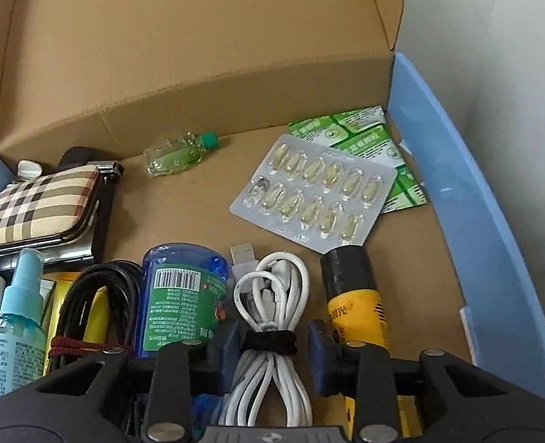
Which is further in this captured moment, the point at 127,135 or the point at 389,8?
the point at 127,135

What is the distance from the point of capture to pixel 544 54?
0.290m

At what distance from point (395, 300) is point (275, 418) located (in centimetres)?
7.9

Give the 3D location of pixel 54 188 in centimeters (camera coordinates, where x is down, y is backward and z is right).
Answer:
(-2.2, -19.4, -13.5)

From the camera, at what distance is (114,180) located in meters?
0.238

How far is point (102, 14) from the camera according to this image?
0.220 metres

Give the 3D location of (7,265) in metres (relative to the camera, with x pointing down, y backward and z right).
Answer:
(0.027, -0.198, -0.182)

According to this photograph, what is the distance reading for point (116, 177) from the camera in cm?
23.7

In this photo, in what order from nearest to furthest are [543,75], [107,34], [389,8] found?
[389,8] < [107,34] < [543,75]

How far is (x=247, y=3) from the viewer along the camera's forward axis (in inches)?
8.26

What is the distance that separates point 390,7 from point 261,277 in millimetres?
179

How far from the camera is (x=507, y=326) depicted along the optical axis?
11.4 centimetres

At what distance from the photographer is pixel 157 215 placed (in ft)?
0.724

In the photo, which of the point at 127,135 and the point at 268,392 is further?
the point at 127,135

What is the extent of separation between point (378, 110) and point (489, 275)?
142 mm

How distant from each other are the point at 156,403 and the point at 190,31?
22.3 cm

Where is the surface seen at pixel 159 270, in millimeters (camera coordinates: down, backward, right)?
(21, -148, -48)

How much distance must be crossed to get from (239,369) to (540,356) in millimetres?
118

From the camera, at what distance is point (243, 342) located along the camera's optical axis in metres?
0.146

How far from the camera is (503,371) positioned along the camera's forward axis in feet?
0.378

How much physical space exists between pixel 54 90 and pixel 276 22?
0.168 metres

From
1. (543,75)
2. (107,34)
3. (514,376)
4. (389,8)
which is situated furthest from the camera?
(543,75)

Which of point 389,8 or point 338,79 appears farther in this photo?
point 338,79
